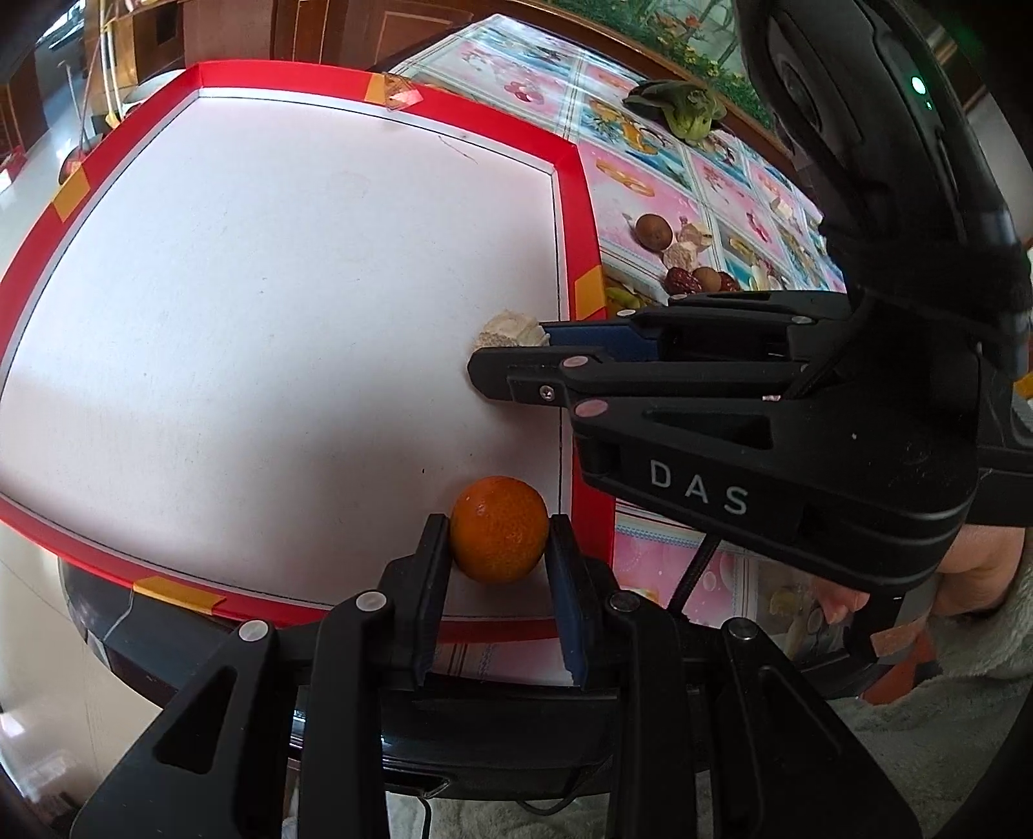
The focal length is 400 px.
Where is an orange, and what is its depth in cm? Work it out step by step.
Location: (500, 517)
Opposite edges: (499, 476), (499, 582)
Size in the image = 582 − 476 = 106 px
True size ≈ 3.0 cm
Distance = focal length × true size / size in the image = 400 × 3.0 / 106 = 11.3 cm
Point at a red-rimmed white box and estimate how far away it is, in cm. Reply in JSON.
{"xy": [242, 313], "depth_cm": 11.9}
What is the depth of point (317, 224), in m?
0.142
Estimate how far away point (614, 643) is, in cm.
6.9
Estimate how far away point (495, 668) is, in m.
0.121
